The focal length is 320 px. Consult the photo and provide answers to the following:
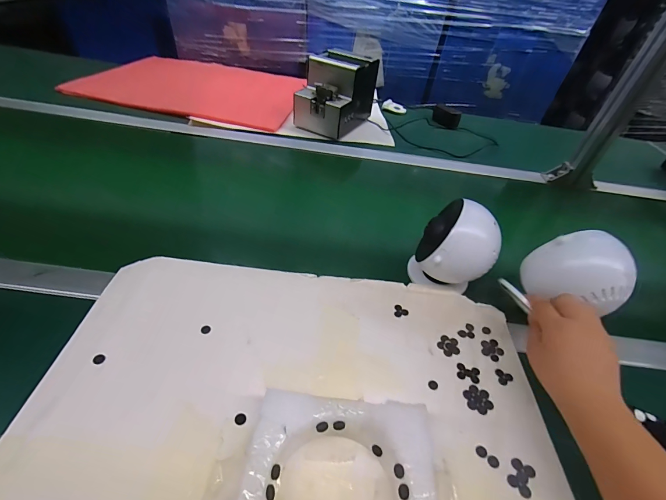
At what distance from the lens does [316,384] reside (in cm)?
33.3

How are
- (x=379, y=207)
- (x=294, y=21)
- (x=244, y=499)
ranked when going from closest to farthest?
(x=244, y=499) < (x=294, y=21) < (x=379, y=207)

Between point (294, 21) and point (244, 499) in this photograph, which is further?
point (294, 21)

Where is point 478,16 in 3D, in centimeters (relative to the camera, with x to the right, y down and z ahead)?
(41.8, -66.8, 92.5)

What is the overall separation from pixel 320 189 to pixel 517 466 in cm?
115.9

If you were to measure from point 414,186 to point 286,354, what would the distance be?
3.432 feet

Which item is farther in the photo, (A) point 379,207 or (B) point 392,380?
(A) point 379,207

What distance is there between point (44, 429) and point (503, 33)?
4.185ft

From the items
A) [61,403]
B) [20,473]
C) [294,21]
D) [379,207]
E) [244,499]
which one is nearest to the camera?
[244,499]

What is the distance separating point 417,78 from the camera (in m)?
1.046

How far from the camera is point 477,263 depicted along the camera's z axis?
1.291 feet

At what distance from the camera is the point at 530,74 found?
101.3 centimetres

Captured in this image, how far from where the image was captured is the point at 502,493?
11.15 inches

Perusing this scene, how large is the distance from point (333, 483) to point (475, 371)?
7.68 inches

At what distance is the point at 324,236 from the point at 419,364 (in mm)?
1095

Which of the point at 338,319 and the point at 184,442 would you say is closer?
the point at 184,442

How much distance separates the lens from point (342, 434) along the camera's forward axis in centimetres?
28.2

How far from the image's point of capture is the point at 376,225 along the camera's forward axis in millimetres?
1364

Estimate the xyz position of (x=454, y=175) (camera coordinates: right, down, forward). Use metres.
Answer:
(0.458, -0.280, 1.219)

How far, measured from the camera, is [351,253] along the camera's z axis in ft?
4.673

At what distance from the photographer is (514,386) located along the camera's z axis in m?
0.357

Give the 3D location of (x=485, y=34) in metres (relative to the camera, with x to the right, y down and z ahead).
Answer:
(0.449, -0.634, 0.949)

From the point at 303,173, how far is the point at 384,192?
0.337 metres
